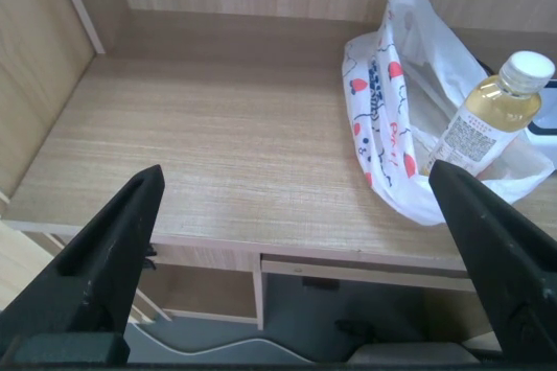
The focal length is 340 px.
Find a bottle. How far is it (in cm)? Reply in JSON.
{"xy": [501, 106], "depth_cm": 33.6}
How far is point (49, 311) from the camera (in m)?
0.071
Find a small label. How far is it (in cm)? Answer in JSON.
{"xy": [473, 142], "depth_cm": 37.1}
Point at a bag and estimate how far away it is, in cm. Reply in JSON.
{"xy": [413, 72], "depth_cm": 52.0}
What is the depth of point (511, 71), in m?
0.321
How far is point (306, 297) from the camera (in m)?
1.045
